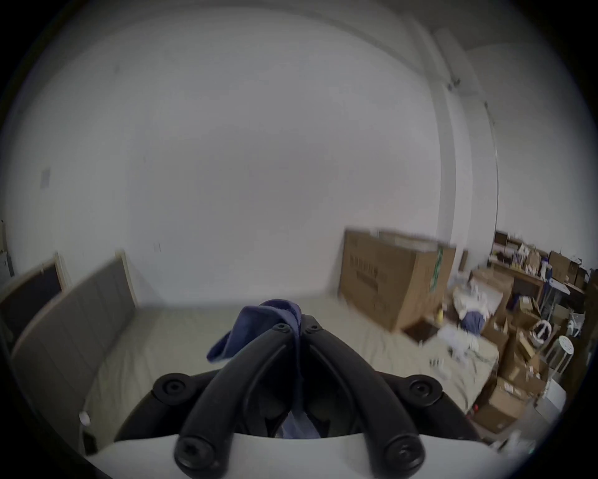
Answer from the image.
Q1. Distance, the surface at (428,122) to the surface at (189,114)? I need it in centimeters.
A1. The distance of the surface at (428,122) from the surface at (189,114) is about 228.9 centimeters.

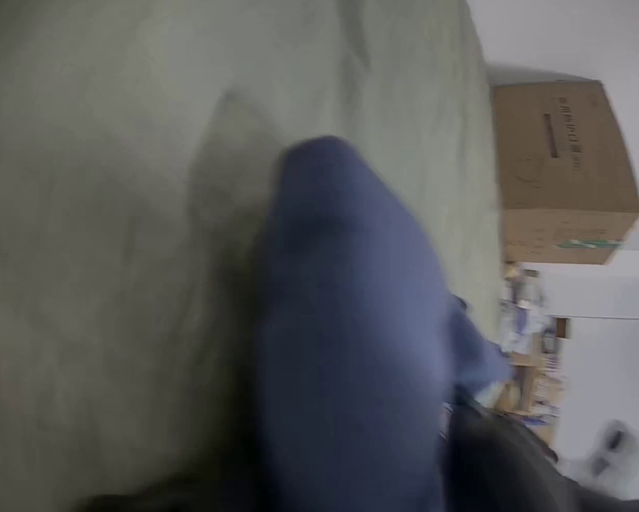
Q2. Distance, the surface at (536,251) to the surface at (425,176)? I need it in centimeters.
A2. The distance of the surface at (536,251) from the surface at (425,176) is about 110.2 centimeters.

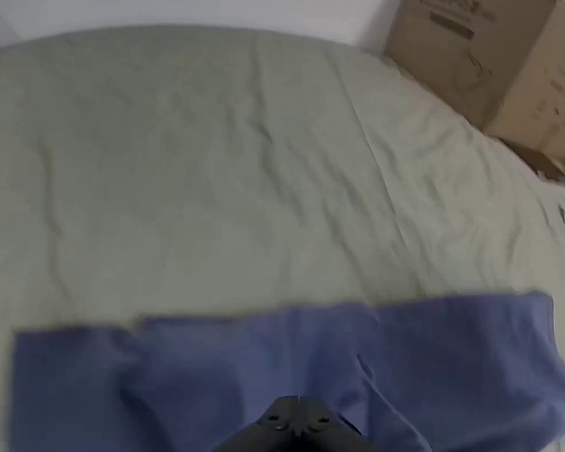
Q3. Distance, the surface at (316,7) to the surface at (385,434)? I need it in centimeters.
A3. The distance of the surface at (316,7) from the surface at (385,434) is about 116.1 centimeters.

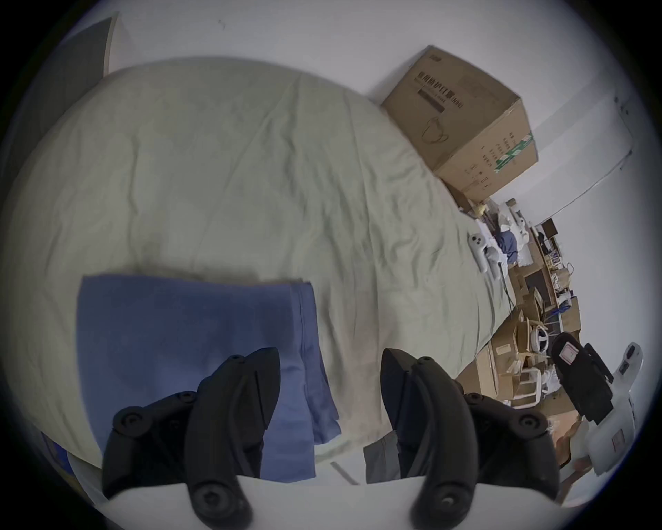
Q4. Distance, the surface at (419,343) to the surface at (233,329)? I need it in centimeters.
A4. The distance of the surface at (419,343) from the surface at (233,329) is about 25.3 centimeters.

